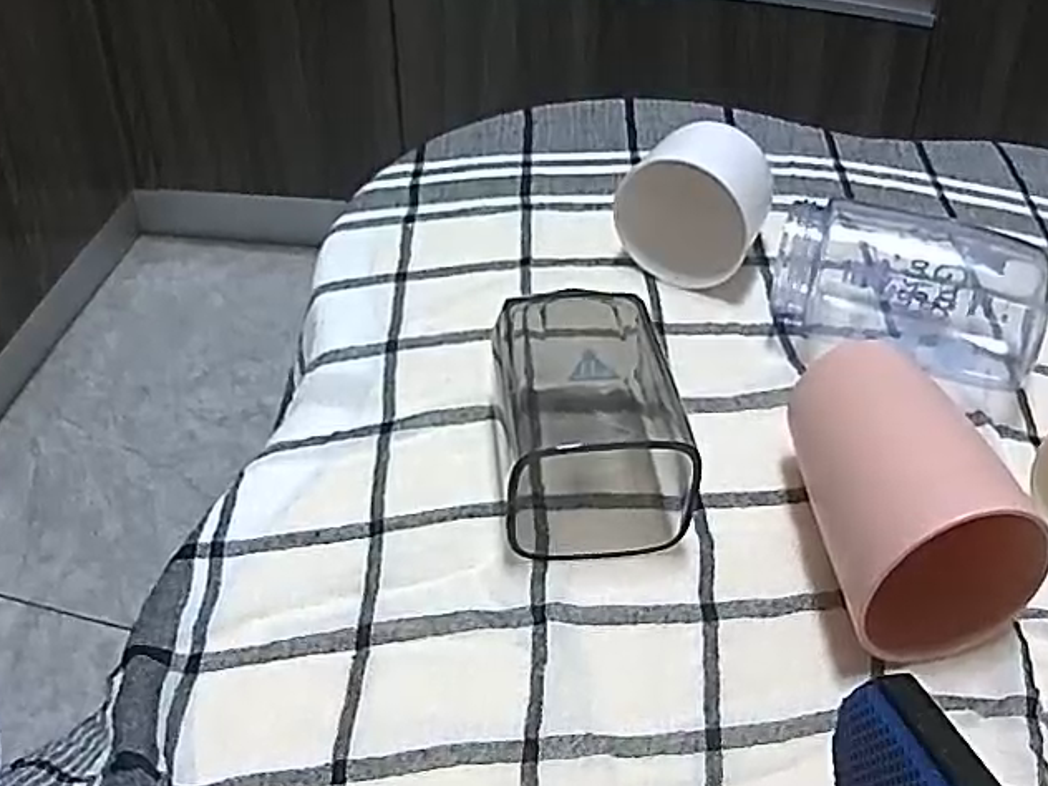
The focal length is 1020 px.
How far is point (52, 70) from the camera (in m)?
1.105
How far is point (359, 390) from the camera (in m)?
0.438
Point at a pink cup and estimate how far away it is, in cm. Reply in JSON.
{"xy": [873, 461], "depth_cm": 31.5}
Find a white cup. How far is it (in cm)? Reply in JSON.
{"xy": [688, 216], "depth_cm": 45.8}
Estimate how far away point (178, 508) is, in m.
1.053
